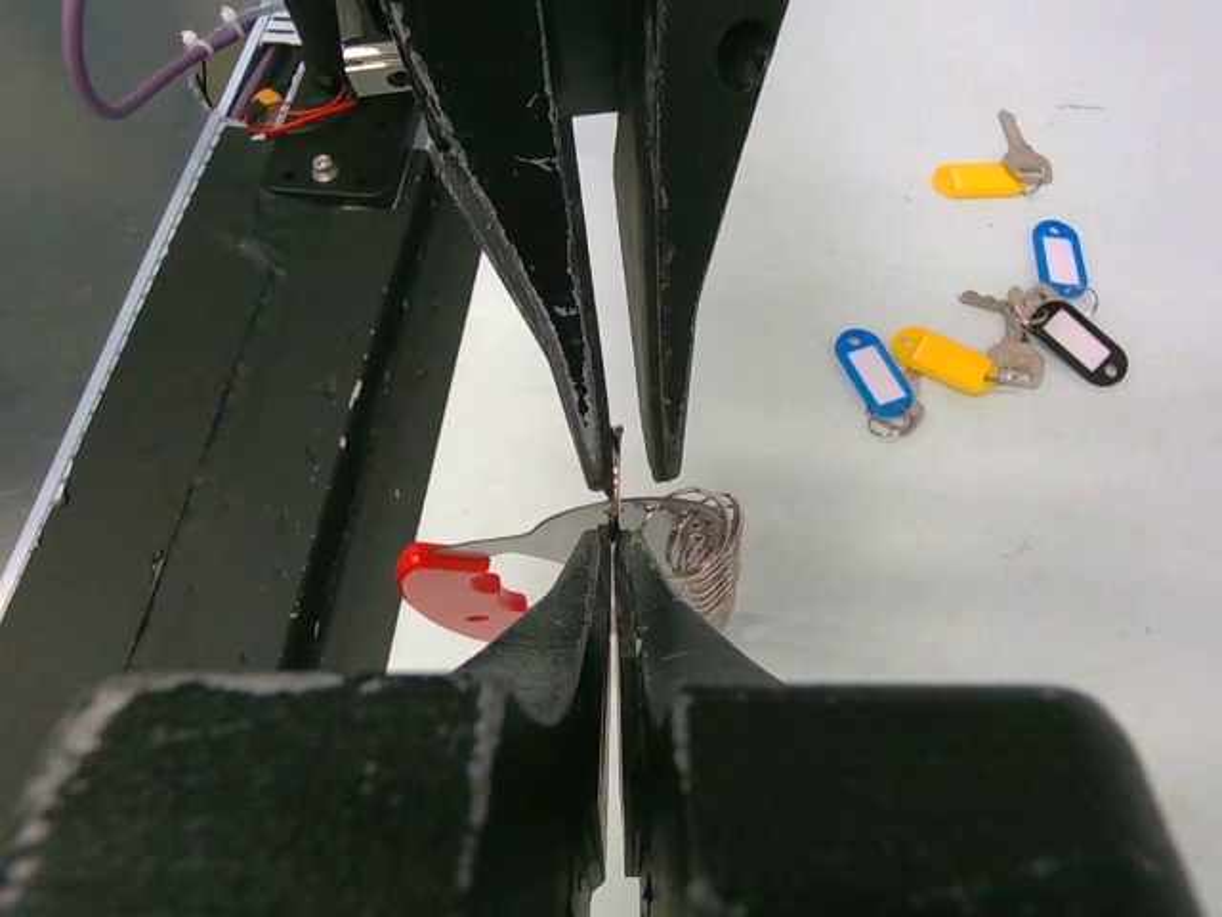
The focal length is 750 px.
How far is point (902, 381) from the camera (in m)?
0.337
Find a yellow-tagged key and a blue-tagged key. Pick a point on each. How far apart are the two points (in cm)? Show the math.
Yellow-tagged key: pixel (923, 352), depth ≈ 34.3 cm
Blue-tagged key: pixel (871, 367), depth ≈ 34.1 cm
Difference across the image ≈ 2.6 cm
Depth difference = 34.3 − 34.1 = 0.2 cm
Total distance = √(difference across the image² + depth difference²) = √(2.6² + 0.2²) = 2.6 cm
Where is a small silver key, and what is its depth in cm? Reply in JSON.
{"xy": [1033, 167], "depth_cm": 38.7}
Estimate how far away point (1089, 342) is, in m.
0.341
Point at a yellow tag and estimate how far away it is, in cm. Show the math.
Position in the image: (965, 180)
Opposite edges: (934, 180), (1018, 180)
Size in pixels = 1018 − 934 = 84 px
True size ≈ 4.3 cm
Distance from the camera = focal length × true size / size in pixels = 750 × 4.3 / 84 = 38.4 cm
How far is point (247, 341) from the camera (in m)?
0.353
